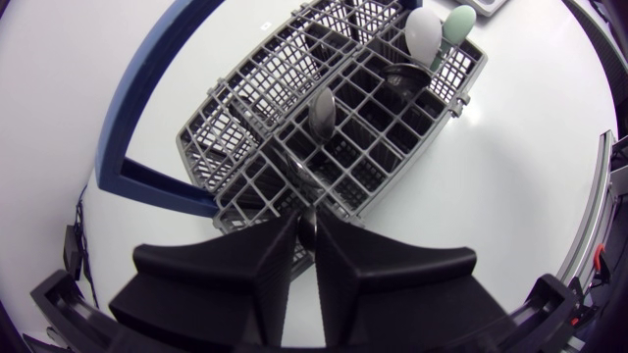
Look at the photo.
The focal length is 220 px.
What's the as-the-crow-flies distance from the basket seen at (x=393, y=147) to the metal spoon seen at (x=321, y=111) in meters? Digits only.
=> 0.045
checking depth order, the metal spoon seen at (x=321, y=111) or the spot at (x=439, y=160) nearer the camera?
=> metal spoon seen at (x=321, y=111)
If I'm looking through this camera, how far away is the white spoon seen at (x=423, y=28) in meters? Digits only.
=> 0.098
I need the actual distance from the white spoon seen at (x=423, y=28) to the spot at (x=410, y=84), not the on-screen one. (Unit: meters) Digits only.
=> 0.036
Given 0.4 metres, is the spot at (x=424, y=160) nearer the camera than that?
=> yep
